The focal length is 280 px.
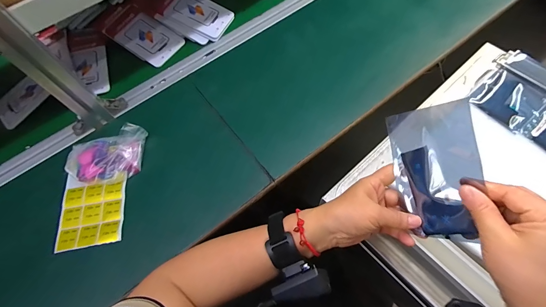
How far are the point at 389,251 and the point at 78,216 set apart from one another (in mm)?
493

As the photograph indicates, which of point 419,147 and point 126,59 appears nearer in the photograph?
point 419,147

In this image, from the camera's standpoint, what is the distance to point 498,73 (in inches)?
20.40

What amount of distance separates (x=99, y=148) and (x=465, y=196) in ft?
1.76

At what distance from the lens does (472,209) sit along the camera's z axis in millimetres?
268

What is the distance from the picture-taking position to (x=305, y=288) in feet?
1.08

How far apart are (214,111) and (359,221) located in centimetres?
33.1

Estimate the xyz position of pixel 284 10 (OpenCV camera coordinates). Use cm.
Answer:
(2.7, -32.2, 63.1)

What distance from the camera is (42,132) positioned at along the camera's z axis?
526mm

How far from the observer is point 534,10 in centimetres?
157.3

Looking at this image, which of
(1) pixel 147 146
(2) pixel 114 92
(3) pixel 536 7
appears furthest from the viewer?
(3) pixel 536 7

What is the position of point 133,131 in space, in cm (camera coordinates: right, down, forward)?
(-24.0, -3.9, 48.4)

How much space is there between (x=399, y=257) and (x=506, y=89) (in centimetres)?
36.3

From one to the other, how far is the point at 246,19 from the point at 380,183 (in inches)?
18.85

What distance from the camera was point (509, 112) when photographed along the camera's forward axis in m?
0.49

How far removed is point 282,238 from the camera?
13.31 inches

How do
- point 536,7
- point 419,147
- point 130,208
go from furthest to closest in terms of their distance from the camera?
1. point 536,7
2. point 130,208
3. point 419,147

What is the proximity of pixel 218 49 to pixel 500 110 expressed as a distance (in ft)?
1.78

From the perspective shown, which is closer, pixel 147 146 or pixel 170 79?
pixel 147 146

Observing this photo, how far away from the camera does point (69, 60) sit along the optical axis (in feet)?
1.92

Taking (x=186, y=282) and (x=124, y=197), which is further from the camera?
(x=124, y=197)

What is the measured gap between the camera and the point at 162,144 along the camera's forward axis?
0.50m

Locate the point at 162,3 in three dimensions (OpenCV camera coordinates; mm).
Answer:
(-236, -320, 597)
